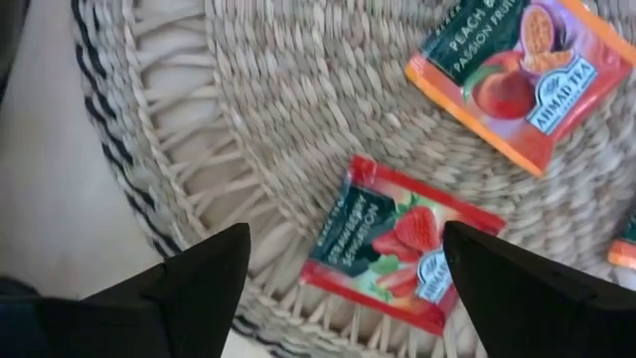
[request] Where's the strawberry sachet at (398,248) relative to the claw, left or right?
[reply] right
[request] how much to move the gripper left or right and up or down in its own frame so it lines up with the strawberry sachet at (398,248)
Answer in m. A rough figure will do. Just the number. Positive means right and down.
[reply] (0.03, 0.02)
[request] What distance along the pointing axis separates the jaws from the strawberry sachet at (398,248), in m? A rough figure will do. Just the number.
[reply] 0.03
